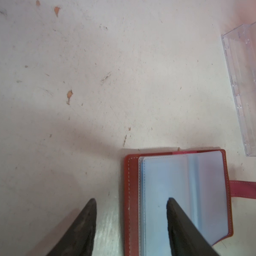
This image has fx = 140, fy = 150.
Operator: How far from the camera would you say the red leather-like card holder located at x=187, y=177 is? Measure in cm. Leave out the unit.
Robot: 14.9
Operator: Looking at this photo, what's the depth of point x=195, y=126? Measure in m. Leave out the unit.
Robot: 0.177
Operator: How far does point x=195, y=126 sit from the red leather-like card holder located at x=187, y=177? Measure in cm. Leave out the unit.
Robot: 6.2
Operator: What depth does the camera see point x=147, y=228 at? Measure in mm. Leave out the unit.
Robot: 120
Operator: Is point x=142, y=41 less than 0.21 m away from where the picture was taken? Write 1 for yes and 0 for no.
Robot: 1
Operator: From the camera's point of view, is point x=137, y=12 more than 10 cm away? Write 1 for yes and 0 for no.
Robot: 1
